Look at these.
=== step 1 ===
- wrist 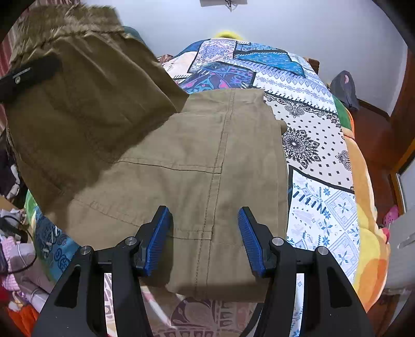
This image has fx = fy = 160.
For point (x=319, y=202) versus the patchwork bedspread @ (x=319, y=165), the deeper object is the patchwork bedspread @ (x=319, y=165).
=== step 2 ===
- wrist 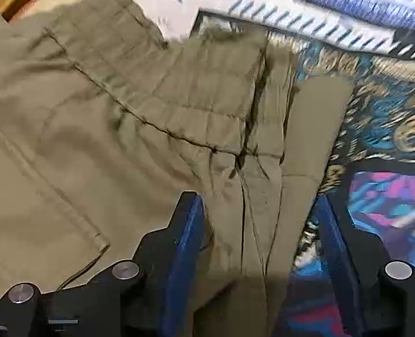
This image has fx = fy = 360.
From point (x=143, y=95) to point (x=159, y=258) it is 10 cm.
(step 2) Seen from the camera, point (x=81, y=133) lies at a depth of 16 cm.
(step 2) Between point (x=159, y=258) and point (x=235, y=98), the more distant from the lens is point (x=235, y=98).
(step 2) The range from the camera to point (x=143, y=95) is 16 cm.
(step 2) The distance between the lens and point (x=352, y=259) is 8 cm.
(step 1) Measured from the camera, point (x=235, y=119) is 19 cm away.
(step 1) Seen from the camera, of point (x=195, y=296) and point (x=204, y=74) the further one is point (x=204, y=74).
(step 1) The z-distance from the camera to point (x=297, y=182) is 18 cm.
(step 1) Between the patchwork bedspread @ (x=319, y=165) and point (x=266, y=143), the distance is 12 cm.
